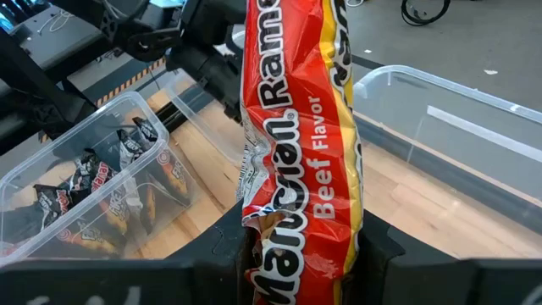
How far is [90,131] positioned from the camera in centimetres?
46.0

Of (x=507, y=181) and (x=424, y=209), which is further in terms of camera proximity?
(x=424, y=209)

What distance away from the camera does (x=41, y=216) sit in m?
0.429

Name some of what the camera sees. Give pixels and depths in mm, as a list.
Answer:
- red beef-flavor packet (298, 145): 69 mm

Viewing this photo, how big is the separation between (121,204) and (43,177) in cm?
18.2

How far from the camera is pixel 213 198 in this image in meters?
0.475

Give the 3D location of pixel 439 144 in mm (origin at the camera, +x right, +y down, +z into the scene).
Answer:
(214, -11, 342)

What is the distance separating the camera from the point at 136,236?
429mm

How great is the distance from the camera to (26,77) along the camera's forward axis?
409mm

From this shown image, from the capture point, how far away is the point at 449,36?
1.749 metres

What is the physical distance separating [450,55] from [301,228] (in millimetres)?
2014

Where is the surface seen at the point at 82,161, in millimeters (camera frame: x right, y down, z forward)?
(-307, 13, 451)

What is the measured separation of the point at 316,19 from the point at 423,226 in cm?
35.9

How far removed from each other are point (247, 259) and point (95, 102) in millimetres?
3011

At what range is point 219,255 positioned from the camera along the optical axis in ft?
0.194

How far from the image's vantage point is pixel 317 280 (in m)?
0.066

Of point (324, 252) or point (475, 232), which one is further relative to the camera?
point (475, 232)

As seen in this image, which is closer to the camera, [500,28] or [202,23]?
[202,23]
